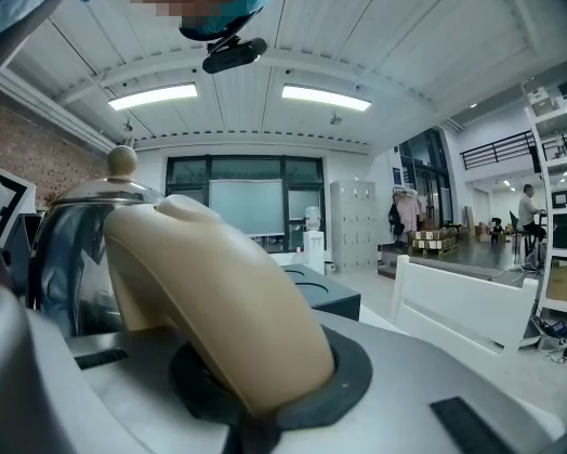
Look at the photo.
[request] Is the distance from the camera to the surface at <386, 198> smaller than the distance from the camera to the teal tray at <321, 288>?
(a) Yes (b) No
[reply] (b) No
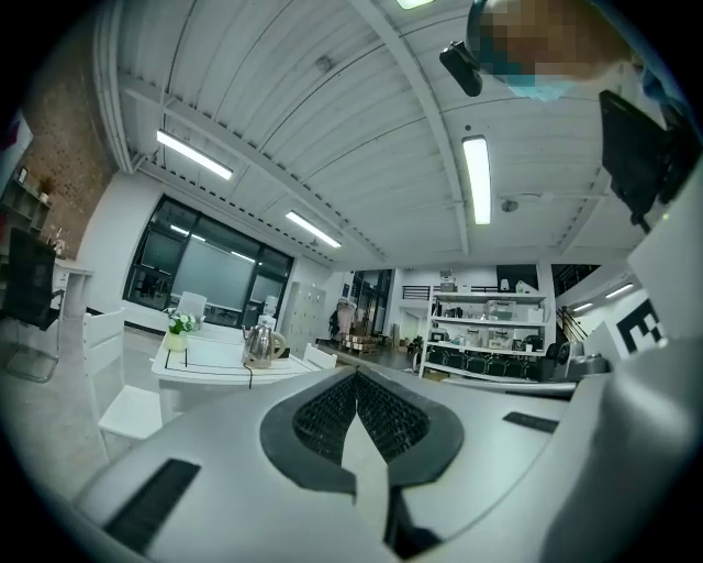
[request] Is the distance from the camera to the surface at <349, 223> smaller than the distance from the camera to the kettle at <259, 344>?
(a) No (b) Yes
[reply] (a) No
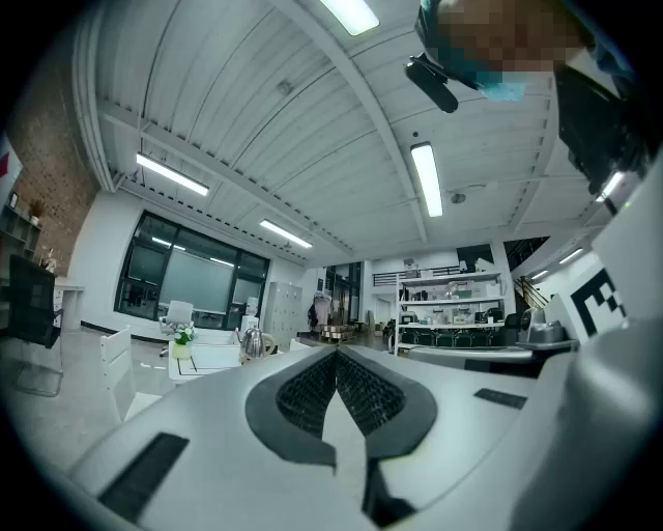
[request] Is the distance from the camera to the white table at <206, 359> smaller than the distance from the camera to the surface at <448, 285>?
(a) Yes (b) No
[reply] (a) Yes
